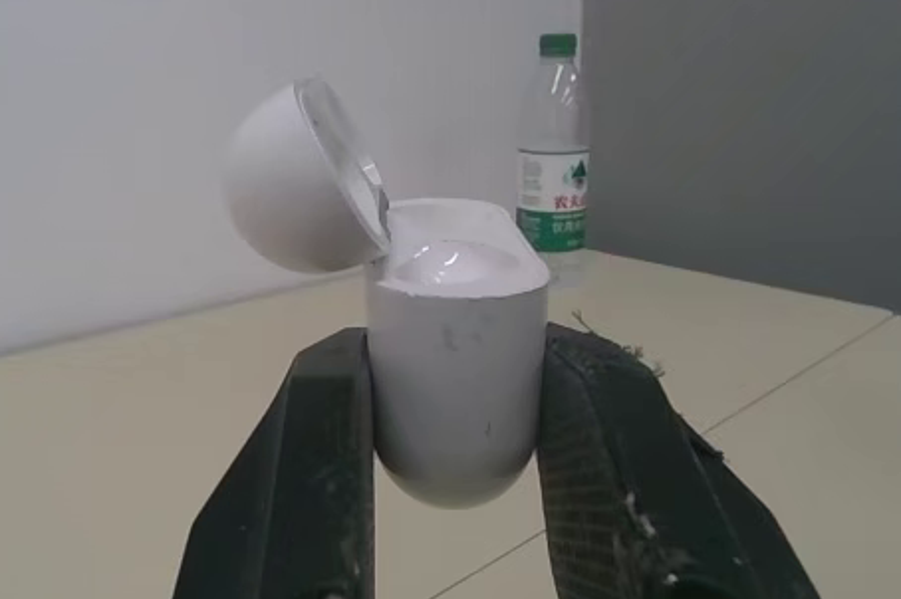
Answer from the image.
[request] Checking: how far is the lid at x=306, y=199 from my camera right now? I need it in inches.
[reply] 3 in.
